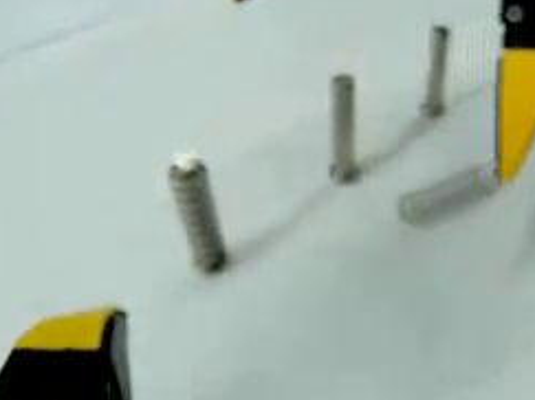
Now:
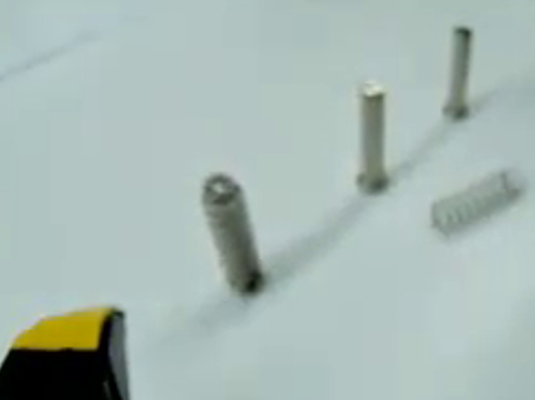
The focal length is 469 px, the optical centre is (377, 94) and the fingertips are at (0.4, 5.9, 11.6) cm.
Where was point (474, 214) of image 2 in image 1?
[444, 207]
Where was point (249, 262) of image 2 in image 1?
[214, 242]
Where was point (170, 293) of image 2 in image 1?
[143, 278]
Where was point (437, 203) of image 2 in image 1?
[406, 195]
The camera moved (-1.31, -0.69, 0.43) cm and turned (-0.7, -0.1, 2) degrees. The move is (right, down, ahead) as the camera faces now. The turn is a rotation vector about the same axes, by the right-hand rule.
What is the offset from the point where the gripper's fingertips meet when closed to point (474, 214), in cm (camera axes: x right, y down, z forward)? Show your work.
In image 1: (444, 207)
Lens distortion: too large to triangulate
Depth ≈ 22.1 cm
Right of the camera ≈ 4.8 cm
Down from the camera ≈ 5.9 cm
From the fingertips = (right, down, depth) - fingertips = (4.8, 5.9, 22.1) - (0.4, 5.9, 11.6) = (4.4, 0.0, 10.5) cm
Would closing now pinch that exact spot? no
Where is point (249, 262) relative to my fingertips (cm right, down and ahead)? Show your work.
In image 1: (214, 242)
Lens distortion: too large to triangulate
Depth ≈ 17.5 cm
Right of the camera ≈ -5.1 cm
Down from the camera ≈ 6.8 cm
From the fingertips = (right, down, depth) - fingertips = (-5.1, 6.8, 17.5) - (0.4, 5.9, 11.6) = (-5.5, 0.9, 5.9) cm
Would closing now pinch that exact spot? no
